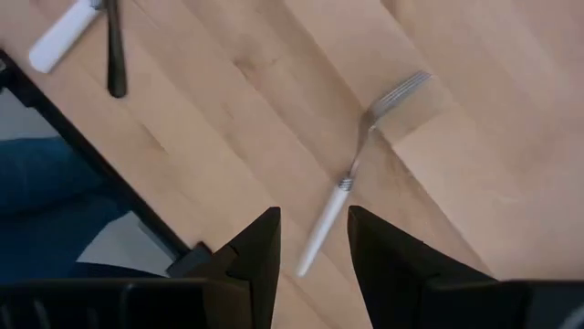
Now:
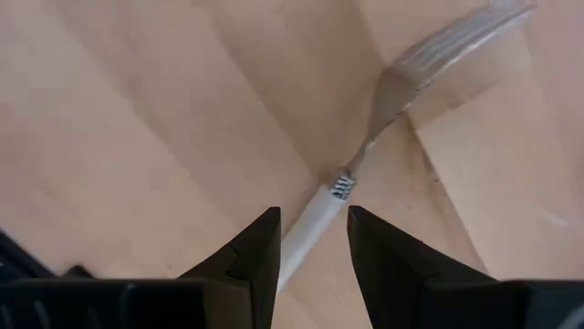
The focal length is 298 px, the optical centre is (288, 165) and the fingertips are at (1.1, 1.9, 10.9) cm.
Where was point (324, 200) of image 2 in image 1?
[336, 191]
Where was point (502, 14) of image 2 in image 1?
[426, 76]
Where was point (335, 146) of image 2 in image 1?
[339, 158]
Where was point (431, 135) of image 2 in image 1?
[402, 149]
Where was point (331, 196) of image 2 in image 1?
[339, 189]
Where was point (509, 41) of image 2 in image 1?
[435, 90]
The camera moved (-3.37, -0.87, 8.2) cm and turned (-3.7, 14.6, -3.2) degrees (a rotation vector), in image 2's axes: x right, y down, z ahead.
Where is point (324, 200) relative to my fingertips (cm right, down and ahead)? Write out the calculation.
In image 1: (336, 191)
Lens distortion: small
Without the rotation = (336, 191) rotated by (3.7, -14.6, 3.2) degrees = (259, 172)
Shift in x = 259 - 324 = -65 px
Pixels from centre = 259 - 288 = -29 px
Depth = (focal length * move right - pixels from centre * move ahead) / shift = (298 * (-3.37) - (-29) * 8.2) / (-65) = (-1004.26 - (-237.8)) / (-65) = -766.46 / (-65) = 11.8 cm
Right of the camera = (x - centre x) * depth / focal length = (324 - 288) * 11.8 / 298 = 1.4 cm
Down from the camera = (y - centre y) * depth / focal length = (200 - 165) * 11.8 / 298 = 1.4 cm
Offset = (right, down, depth) - fingertips = (1.4, 1.4, 11.8) - (1.1, 1.9, 10.9) = (0.3, -0.5, 0.9) cm
Between the fingers? maybe
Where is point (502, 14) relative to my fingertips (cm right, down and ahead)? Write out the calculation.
In image 1: (426, 76)
Lens distortion: small
Without the rotation = (426, 76) rotated by (3.7, -14.6, 3.2) degrees = (348, 68)
Shift in x = 348 - 502 = -154 px
Pixels from centre = 348 - 288 = 60 px
Depth = (focal length * move right - pixels from centre * move ahead) / shift = (298 * (-3.37) - 60 * 8.2) / (-154) = (-1004.26 - 492) / (-154) = -1496.26 / (-154) = 9.7 cm
Right of the camera = (x - centre x) * depth / focal length = (502 - 288) * 9.7 / 298 = 7.0 cm
Down from the camera = (y - centre y) * depth / focal length = (14 - 165) * 9.7 / 298 = -4.9 cm
Offset = (right, down, depth) - fingertips = (7.0, -4.9, 9.7) - (1.1, 1.9, 10.9) = (5.9, -6.8, -1.2) cm
Between the fingers? no
